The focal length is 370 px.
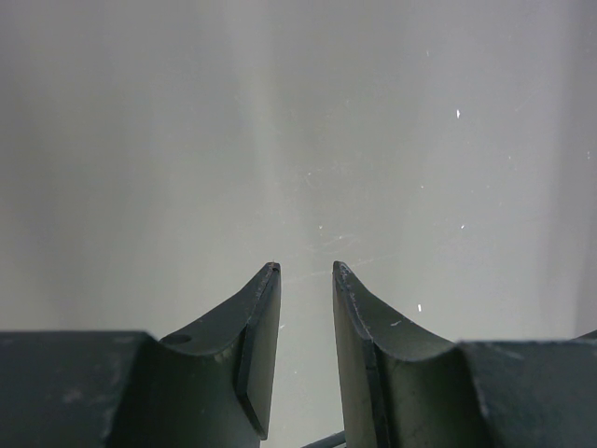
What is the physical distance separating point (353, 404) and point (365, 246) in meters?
0.244

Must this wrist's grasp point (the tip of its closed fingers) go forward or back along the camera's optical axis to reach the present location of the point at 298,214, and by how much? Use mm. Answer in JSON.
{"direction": "forward", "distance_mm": 143}

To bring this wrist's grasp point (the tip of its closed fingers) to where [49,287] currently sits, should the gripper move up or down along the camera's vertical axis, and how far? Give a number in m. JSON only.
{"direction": "down", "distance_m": 0.024}

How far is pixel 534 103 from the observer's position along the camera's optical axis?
340 mm

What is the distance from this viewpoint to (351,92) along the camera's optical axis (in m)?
0.279

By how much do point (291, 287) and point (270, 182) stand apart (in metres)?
0.091

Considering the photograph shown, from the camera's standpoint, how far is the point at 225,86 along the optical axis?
248 mm

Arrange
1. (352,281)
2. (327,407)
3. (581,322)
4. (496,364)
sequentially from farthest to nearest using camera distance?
(581,322) > (327,407) > (352,281) > (496,364)

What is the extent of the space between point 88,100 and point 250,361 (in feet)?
0.726

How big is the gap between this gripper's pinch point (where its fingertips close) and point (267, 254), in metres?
0.147

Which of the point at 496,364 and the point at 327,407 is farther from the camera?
the point at 327,407

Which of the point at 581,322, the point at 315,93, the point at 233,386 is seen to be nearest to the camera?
the point at 233,386

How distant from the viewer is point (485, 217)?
359 millimetres

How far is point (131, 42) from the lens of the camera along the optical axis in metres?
0.224

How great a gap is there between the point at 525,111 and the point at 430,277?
0.180 m

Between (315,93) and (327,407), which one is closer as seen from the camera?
(315,93)

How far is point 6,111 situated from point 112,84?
6.1 centimetres

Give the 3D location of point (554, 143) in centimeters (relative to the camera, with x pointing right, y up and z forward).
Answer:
(25.3, 8.2, 36.2)

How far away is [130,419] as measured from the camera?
3.3 centimetres

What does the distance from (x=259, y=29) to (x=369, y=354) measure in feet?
0.795

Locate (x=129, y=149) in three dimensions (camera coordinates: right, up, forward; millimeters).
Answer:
(-115, 49, 240)

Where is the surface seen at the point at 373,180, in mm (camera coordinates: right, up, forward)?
(59, 37, 306)

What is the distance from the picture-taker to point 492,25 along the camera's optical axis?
0.993 ft

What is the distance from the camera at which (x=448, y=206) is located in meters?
0.340

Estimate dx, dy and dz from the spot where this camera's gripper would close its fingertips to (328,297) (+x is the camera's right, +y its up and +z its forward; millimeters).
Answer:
(22, -45, 175)

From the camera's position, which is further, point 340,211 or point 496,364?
point 340,211

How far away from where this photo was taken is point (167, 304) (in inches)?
10.92
